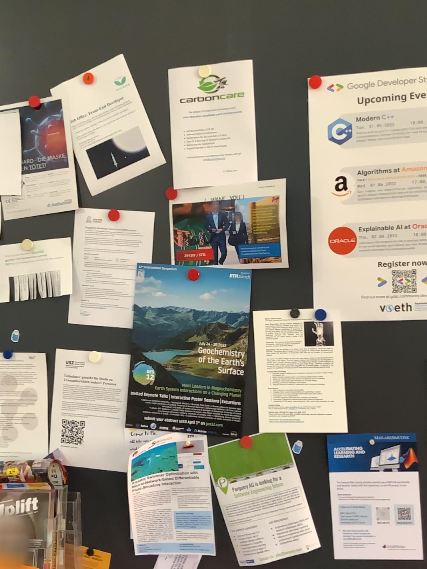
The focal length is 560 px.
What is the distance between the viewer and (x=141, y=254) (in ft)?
4.64

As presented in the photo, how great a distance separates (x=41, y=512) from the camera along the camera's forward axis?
136cm

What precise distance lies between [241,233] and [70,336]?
0.51m

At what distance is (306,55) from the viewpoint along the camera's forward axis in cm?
134

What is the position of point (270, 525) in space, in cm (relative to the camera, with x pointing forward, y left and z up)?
(134, -14, -58)

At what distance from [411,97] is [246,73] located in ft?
1.29

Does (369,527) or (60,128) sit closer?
(369,527)

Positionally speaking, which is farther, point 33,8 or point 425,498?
point 33,8

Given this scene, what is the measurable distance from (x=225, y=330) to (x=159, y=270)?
22cm

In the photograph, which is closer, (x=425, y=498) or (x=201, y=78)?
(x=425, y=498)

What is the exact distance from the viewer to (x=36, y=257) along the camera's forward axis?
1.46 m

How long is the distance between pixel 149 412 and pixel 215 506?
0.92ft

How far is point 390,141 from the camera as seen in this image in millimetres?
1302

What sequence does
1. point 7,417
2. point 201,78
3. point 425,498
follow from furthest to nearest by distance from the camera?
point 7,417 > point 201,78 > point 425,498

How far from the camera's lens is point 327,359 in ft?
4.36

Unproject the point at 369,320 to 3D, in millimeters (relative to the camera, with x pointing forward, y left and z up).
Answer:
(1312, -369, -85)

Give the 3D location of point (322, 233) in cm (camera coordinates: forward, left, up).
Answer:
(133, -26, 12)

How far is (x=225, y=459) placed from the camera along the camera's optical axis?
4.48ft

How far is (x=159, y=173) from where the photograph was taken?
1403 millimetres

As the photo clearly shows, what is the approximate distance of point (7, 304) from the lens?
4.83 ft

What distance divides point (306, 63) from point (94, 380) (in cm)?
94

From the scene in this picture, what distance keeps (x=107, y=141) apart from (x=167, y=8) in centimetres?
36

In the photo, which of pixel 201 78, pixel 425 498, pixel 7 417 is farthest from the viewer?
pixel 7 417
